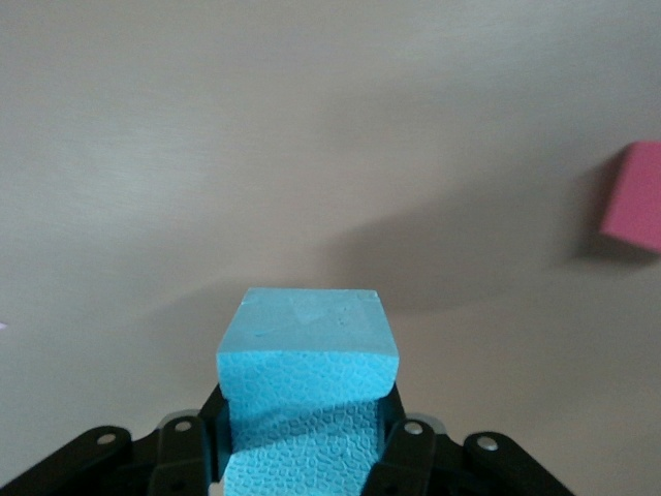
Need to know if the spot at <194, 376> is further from the camera than the spot at <399, 142>. Reply YES or NO. YES.
If I'm looking through this camera, how far away is the spot at <635, 267>? 27.4 cm.
Between the spot at <635, 267> and the spot at <392, 90>, how far is it? 20.7 cm.
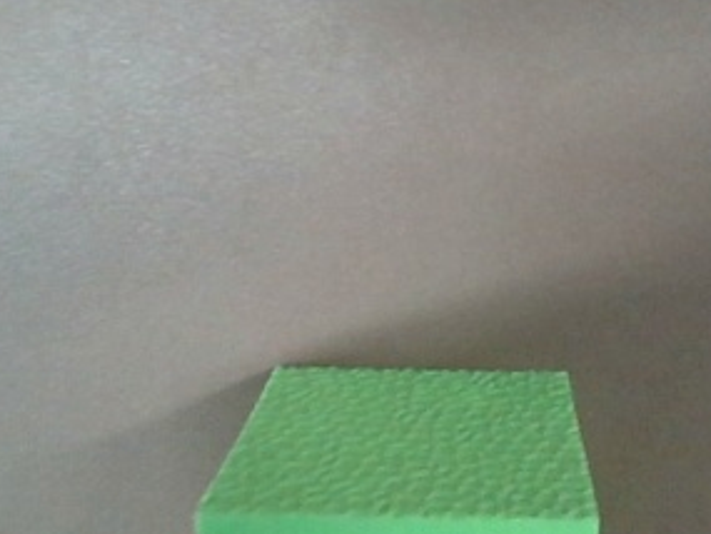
Need to know if the spot at <150, 213> is further from the camera than the spot at <432, 435>. Reply YES or NO. YES.
If I'm looking through this camera, how far away is the spot at <647, 345>? 19.3 cm.
Between the spot at <315, 333> and the spot at <432, 435>, how far is it? 4.0 cm.
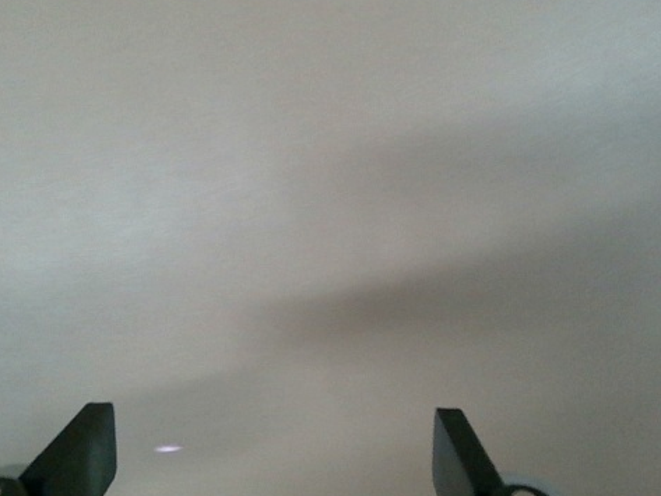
If I'm looking through this camera, how far away is the spot at <90, 316>? 27.8 cm.
Between the spot at <646, 397> and the spot at <322, 27>, how far is it? 25.0 cm.
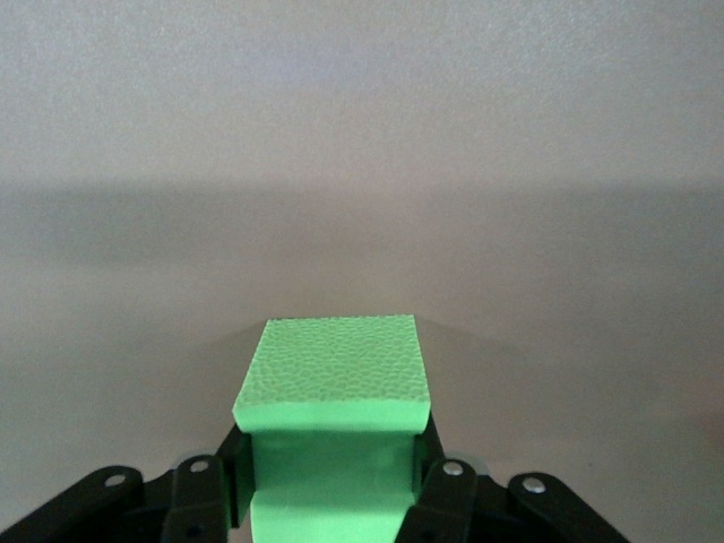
If I'm looking through this camera, how far away is the spot at <84, 33>? 14.6 cm.
Between the spot at <336, 306> and the spot at <352, 165>, how far is it? 5.6 cm.
